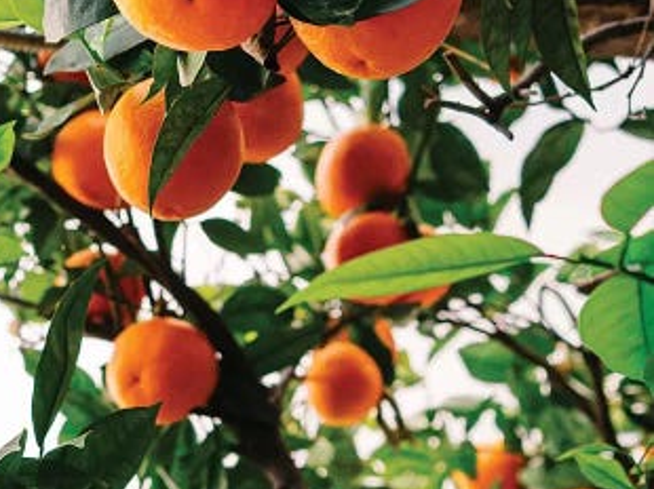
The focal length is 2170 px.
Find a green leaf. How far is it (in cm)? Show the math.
Pixel: (420, 266)
Edges: (290, 300), (536, 247)
Size in pixels = sqrt((536 - 290)**2 + (300 - 247)**2) = 252 px
Real size ~ 9.1 cm
Distance from the camera = focal length * real size / size in pixels = 2170 * 9.1 / 252 = 78.4 cm
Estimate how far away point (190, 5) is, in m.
0.856
